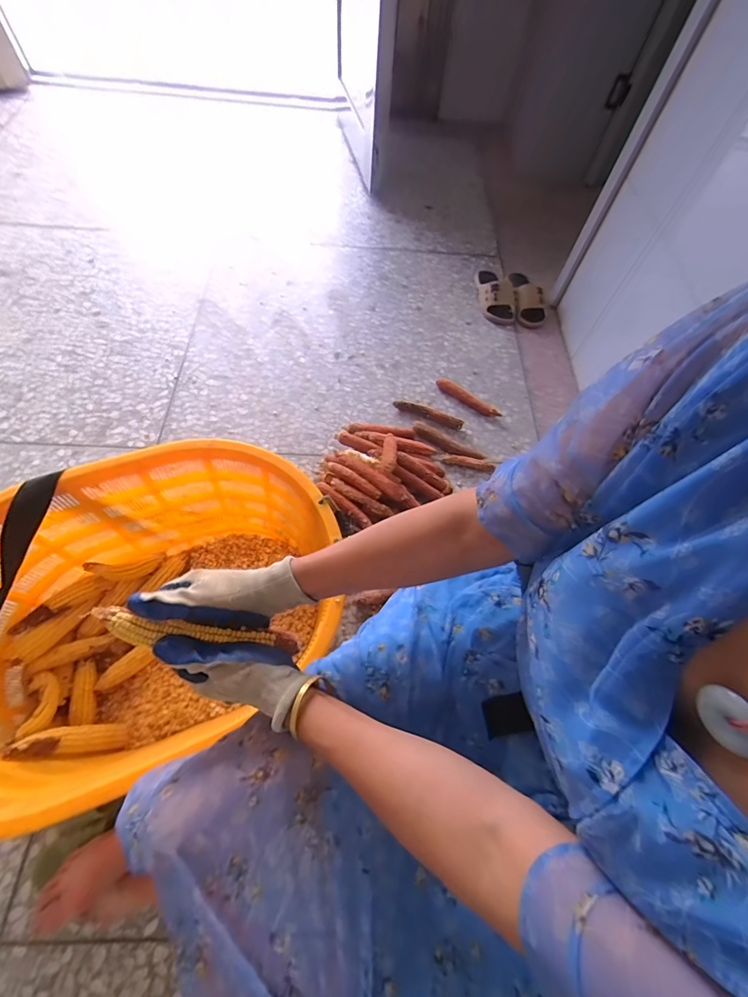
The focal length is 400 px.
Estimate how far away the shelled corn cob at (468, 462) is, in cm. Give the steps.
Edge pixels: (440, 458), (496, 467)
Physical size ≈ 15.6 cm
Size in pixels = sqrt((496 - 440)^2 + (467 - 458)^2) = 57 px
Depth = focal length * physical size / size in pixels = 400 * 15.6 / 57 = 109.5 cm
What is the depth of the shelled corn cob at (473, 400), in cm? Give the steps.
Edge pixels: (436, 380), (500, 417)
Physical size ≈ 22.4 cm
Size in pixels = sqrt((500 - 436)^2 + (417 - 380)^2) = 74 px
Depth = focal length * physical size / size in pixels = 400 * 22.4 / 74 = 121.1 cm
